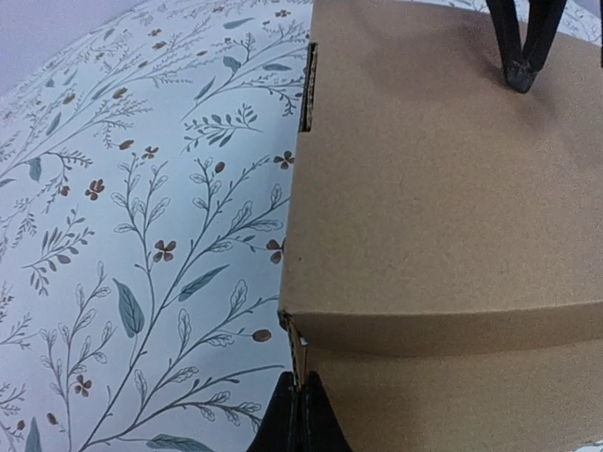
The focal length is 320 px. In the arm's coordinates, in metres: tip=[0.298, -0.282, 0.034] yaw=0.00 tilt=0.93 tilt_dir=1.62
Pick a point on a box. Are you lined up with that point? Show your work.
Box: pixel (443, 289)
Where the gripper would land, going straight down: (305, 385)
Gap right in the image ≈ 0.040 m
Gap up in the image ≈ 0.023 m
Image right, in the arm's axes = (cos(yaw), sin(yaw)) = (cos(0.00), sin(0.00)) = (1.000, 0.000)
Image up, in the arm's axes = (-sin(yaw), cos(yaw)) = (0.000, 1.000)
Move = gap right × image right + gap up × image up = 0.040 × (1.000, 0.000) + 0.023 × (0.000, 1.000) = (0.040, 0.023) m
Goal = tip + move = (0.298, -0.282) + (0.040, 0.023) = (0.338, -0.259) m
Distance to move = √(0.040² + 0.023²) = 0.046 m
Lined up (within 0.02 m)? 0.046 ≥ 0.02, so no
